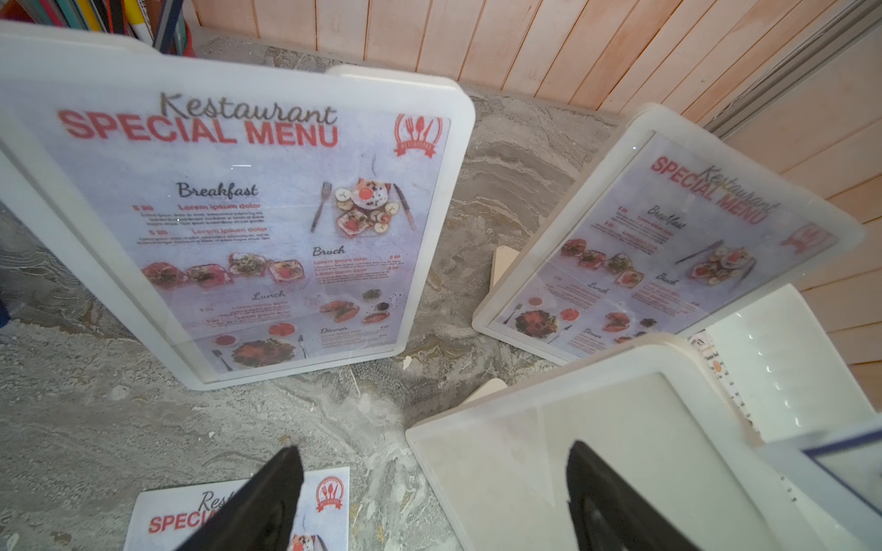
(1) State the lateral offset of the white plastic menu holder at (x=237, y=198) with respect to the gripper tips.
a: 8 centimeters right b: 8 centimeters left
Solution: b
(2) How far should the end effector advance along its axis to be level with the white plastic menu holder at (x=237, y=198)?
a: 28 centimeters b: 3 centimeters c: 13 centimeters d: 7 centimeters
Solution: d
(3) which way in the cam pic up or down so the jaws face the white plastic menu holder at (x=237, y=198)
a: down b: up
Solution: b
